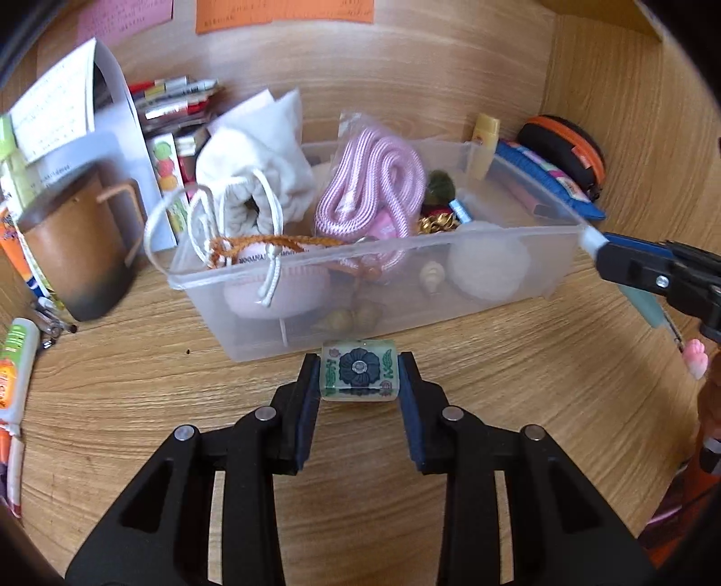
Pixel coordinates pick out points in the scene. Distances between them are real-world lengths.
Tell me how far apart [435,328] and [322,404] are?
0.088m

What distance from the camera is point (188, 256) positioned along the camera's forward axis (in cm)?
10.9

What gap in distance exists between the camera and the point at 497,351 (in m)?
0.167

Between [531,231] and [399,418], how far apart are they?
127 mm

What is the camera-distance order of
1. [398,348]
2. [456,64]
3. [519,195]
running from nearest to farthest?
1. [398,348]
2. [519,195]
3. [456,64]

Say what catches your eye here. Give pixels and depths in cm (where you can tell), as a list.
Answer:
- white pouch (257, 176): 10.2 cm
- clear plastic bin (518, 289)
- glue tube (14, 365)
- brown mug (77, 257)
- pink rope (374, 189)

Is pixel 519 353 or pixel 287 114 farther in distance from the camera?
pixel 519 353

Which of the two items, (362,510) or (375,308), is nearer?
(362,510)

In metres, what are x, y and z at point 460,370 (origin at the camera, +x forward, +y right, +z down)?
(0.157, 0.061, 0.047)

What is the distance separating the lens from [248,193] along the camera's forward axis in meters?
0.111

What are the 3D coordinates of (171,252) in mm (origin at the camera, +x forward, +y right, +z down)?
(221, -183, -39)

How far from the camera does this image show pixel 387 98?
0.969ft

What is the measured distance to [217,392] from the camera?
0.137 meters

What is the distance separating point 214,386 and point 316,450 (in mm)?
70

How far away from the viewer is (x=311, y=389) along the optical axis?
9.4cm

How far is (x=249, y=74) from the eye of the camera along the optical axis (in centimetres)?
22.5

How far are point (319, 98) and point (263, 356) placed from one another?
0.980 feet

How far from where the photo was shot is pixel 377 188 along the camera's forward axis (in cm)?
17.6
